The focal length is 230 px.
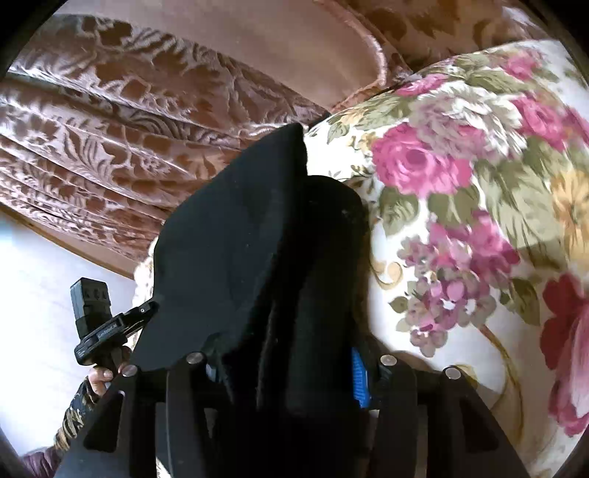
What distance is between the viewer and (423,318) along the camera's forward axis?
8.1cm

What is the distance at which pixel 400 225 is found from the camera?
0.104m

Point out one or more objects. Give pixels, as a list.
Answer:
- pale floor [33, 294]
- pants [239, 250]

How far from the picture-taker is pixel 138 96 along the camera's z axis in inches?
6.58

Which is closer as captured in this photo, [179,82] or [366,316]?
[366,316]

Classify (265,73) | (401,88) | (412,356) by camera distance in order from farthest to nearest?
(265,73) → (401,88) → (412,356)

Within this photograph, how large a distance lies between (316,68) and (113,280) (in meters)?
2.050

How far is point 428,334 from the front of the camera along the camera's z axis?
3.02 inches

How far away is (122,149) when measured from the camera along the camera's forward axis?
26.3cm

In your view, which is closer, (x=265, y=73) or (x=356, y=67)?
(x=356, y=67)

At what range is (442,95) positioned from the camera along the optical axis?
101 mm

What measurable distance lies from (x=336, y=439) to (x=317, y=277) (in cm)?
7.0

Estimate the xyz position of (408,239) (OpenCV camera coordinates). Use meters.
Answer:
(0.055, -0.008, 0.098)

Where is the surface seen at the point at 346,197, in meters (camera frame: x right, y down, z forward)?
(0.028, -0.031, 0.116)

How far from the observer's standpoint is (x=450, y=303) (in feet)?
0.245

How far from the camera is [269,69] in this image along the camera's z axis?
0.530 feet

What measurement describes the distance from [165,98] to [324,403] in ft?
0.975

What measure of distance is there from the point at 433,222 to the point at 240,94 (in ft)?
0.853
